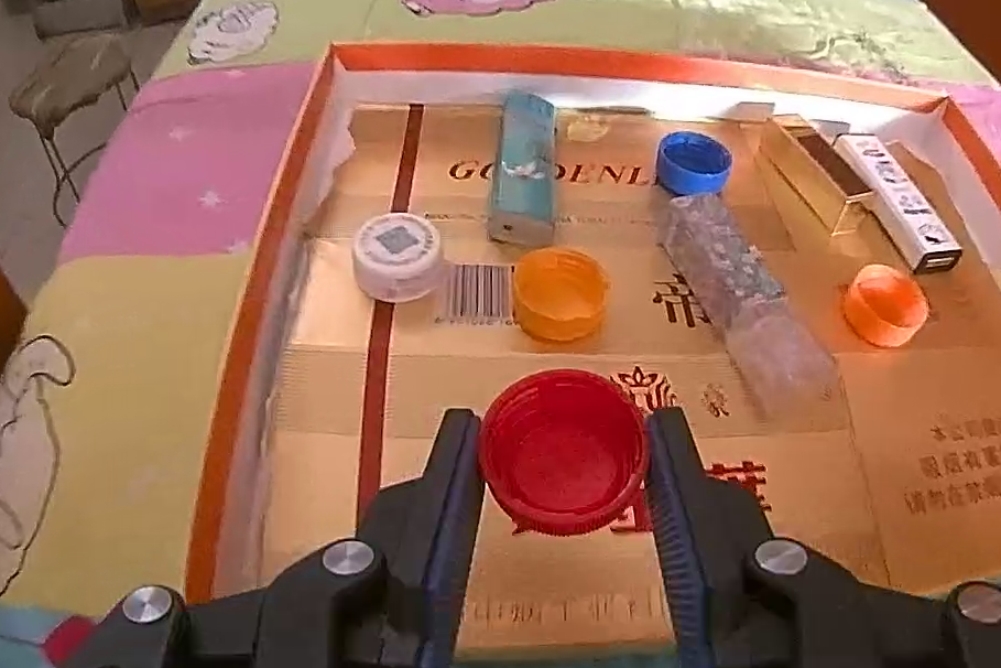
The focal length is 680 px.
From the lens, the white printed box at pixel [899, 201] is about 10.3 in away.
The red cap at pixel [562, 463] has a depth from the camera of 4.5 in.
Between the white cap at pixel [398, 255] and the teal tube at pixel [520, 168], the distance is 2.4 in.
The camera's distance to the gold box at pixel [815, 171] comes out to 10.4 in.
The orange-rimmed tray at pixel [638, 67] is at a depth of 11.2 in.
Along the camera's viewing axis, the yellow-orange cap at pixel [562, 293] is 8.1 in out.
